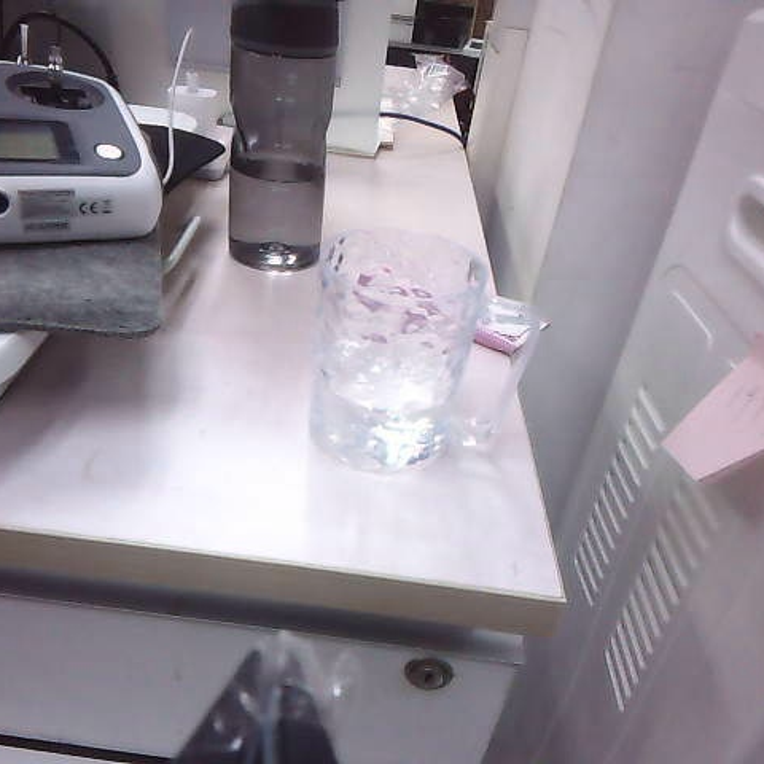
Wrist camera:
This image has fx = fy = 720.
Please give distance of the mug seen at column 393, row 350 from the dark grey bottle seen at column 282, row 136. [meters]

0.240m.

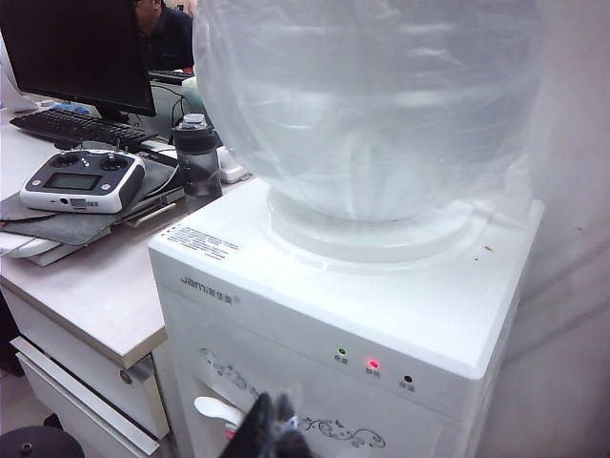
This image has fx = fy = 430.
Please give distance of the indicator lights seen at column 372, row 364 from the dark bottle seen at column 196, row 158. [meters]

0.564m.

